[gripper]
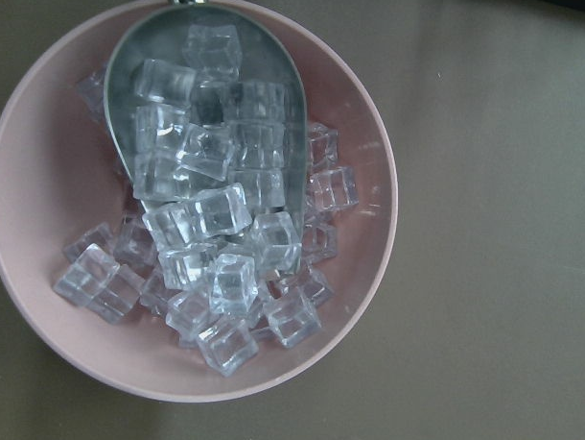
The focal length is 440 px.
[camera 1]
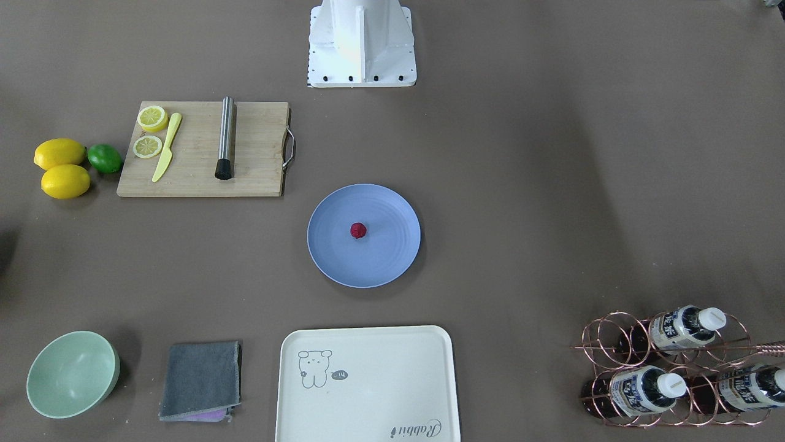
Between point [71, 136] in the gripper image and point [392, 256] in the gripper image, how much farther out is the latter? 0.076 m
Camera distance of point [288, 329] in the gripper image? 0.245 m
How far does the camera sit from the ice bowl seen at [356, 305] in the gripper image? 0.232 m
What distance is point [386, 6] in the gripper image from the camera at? 0.325 m
